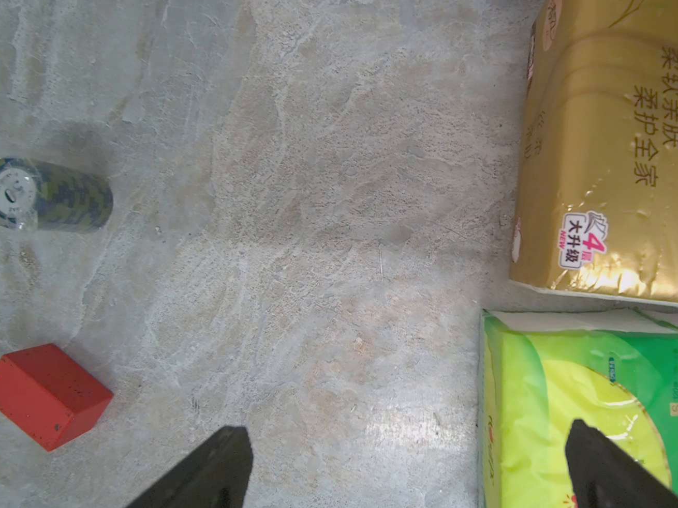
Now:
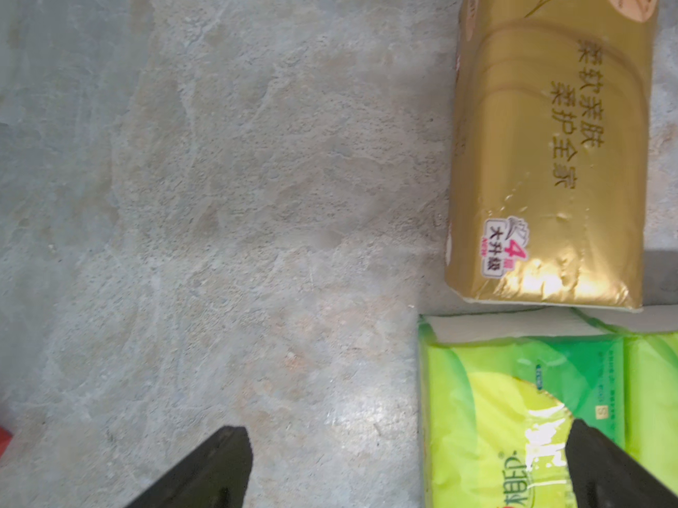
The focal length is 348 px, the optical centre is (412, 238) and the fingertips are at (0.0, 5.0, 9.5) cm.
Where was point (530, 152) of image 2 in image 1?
[611, 151]
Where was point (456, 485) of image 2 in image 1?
[526, 469]
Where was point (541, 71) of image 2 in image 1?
[624, 76]
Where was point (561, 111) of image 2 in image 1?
[643, 113]
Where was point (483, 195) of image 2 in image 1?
[562, 190]
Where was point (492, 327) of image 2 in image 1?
[561, 321]
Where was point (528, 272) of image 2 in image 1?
[606, 265]
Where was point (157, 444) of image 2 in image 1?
[235, 414]
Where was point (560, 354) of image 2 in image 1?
[634, 349]
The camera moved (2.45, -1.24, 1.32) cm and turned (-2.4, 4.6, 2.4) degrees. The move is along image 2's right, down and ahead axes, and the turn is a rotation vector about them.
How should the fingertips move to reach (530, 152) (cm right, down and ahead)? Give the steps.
In image 1: (611, 151)
Lens distortion: small
Corrected for the turn = (611, 151) rotated by (2.4, -4.6, -2.4) degrees = (574, 132)
Shift in x = 574 − 530 = 44 px
Pixels from centre = 574 − 412 = 162 px
Depth = (focal length × move right − pixels from centre × move ahead) ÷ shift = (348 × 2.45 − 162 × 1.32) ÷ 44 = (852.6 − 213.84) ÷ 44 = 638.76 ÷ 44 = 14.5 cm
Right of the camera ≈ 4.9 cm
Down from the camera ≈ -3.3 cm
From the fingertips = (right, down, depth) − fingertips = (4.9, -3.3, 14.5) − (0.0, 5.0, 9.5) = (4.9, -8.3, 5.0) cm
Between the fingers? no
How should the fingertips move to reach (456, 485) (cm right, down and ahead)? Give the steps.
In image 1: (526, 469)
Lens distortion: small
Corrected for the turn = (526, 469) rotated by (2.4, -4.6, -2.4) degrees = (502, 439)
Shift in x = 502 − 456 = 46 px
Pixels from centre = 502 − 412 = 90 px
Depth = (focal length × move right − pixels from centre × move ahead) ÷ shift = (348 × 2.45 − 90 × 1.32) ÷ 46 = (852.6 − 118.8) ÷ 46 = 733.8 ÷ 46 = 16.0 cm
Right of the camera ≈ 2.1 cm
Down from the camera ≈ 10.6 cm
From the fingertips = (right, down, depth) − fingertips = (2.1, 10.6, 16.0) − (0.0, 5.0, 9.5) = (2.1, 5.6, 6.5) cm
Between the fingers? no
